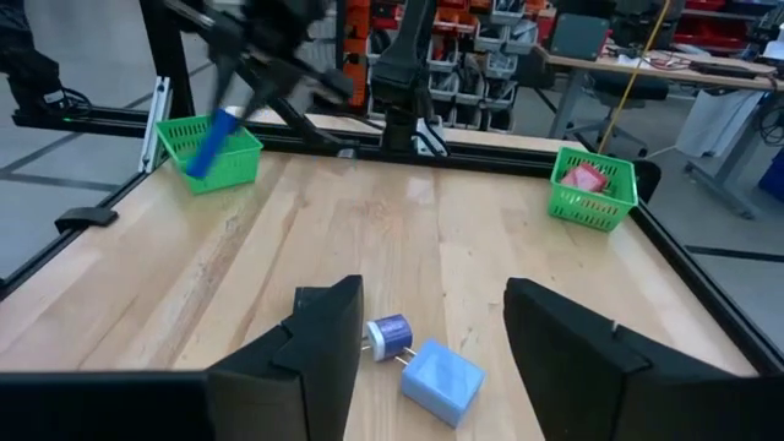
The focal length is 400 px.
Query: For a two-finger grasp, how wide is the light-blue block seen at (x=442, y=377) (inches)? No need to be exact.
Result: It measures about 2in.
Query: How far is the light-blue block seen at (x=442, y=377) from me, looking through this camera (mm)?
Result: It's 312mm away.
